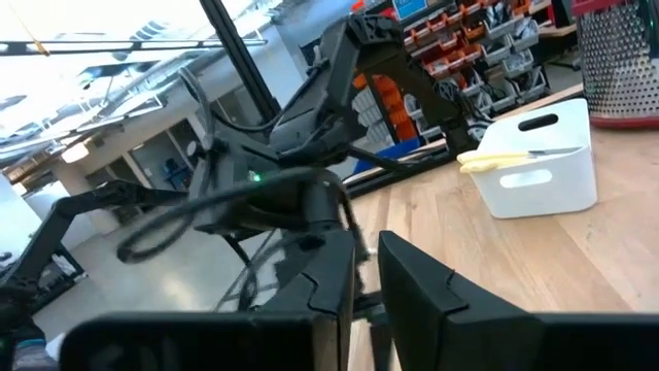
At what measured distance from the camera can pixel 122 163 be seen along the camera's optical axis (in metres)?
5.121

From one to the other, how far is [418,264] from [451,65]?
222.2 centimetres

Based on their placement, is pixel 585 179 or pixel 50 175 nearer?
pixel 585 179

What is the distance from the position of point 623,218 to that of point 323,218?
0.333 meters

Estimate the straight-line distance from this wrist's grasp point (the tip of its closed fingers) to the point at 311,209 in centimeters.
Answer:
18.1

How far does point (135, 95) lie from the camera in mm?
5015

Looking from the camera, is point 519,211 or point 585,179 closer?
point 585,179

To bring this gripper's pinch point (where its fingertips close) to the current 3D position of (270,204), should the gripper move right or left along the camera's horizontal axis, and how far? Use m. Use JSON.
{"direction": "left", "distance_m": 0.058}

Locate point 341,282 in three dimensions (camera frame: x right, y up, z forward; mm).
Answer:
(2, -20, 70)

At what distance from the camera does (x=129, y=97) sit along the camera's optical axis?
4.940 m

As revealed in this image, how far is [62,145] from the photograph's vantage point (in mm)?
4839

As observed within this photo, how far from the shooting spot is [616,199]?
1.274 feet

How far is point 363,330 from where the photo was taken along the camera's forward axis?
41.2 centimetres

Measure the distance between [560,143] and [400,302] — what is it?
1.797 ft

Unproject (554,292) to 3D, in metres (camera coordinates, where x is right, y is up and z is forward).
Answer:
(0.220, -0.102, 0.326)

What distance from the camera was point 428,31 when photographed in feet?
6.549

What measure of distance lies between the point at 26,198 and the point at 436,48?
5.753m

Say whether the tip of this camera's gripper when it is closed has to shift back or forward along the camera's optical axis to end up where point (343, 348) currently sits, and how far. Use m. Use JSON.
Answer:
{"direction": "back", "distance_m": 0.038}

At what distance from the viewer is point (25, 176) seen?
185.75 inches

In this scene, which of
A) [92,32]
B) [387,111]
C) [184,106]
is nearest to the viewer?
[387,111]

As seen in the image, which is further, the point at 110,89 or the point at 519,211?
the point at 110,89

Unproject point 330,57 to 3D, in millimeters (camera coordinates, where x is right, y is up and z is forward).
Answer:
(-1, 156, 397)

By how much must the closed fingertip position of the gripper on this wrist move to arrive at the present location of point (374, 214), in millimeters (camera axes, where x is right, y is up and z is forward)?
(75, -34, 554)

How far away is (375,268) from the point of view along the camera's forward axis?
1.656 ft

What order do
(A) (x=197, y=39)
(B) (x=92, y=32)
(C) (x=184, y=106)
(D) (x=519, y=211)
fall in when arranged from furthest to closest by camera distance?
(C) (x=184, y=106) > (A) (x=197, y=39) > (B) (x=92, y=32) > (D) (x=519, y=211)

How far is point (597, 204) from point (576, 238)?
0.218 ft
